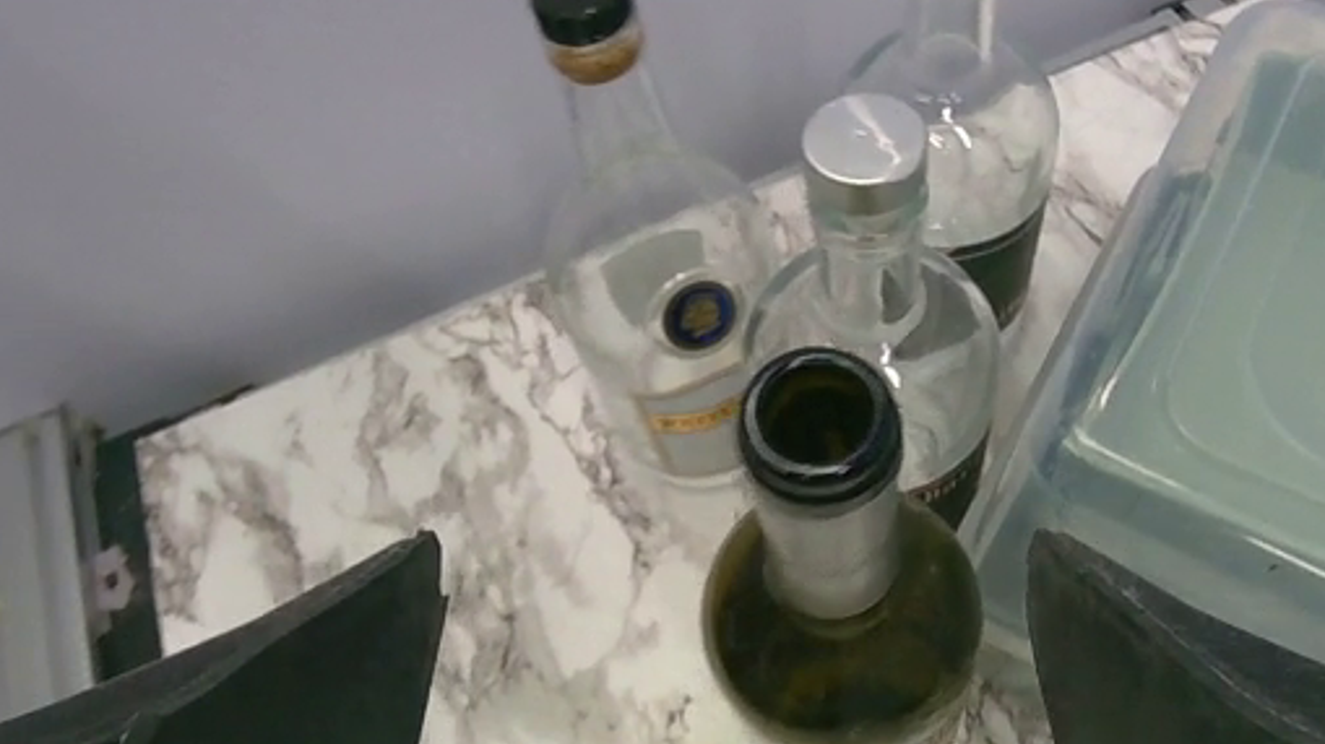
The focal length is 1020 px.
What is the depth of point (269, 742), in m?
0.098
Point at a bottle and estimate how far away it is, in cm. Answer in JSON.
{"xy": [842, 589], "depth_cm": 21.1}
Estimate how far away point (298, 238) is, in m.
0.508
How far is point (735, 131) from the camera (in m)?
0.579
